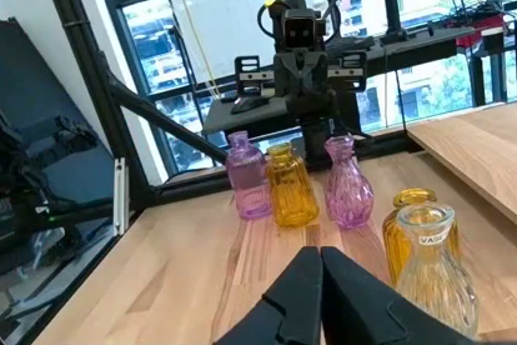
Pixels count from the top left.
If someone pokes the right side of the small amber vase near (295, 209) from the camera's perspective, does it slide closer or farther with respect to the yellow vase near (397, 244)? farther
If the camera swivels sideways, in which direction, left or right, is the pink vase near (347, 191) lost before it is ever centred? left
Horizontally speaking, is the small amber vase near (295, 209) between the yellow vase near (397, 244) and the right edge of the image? no
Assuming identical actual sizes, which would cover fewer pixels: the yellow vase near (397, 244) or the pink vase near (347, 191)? the pink vase
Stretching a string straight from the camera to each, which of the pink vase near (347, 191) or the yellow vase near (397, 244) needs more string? the pink vase
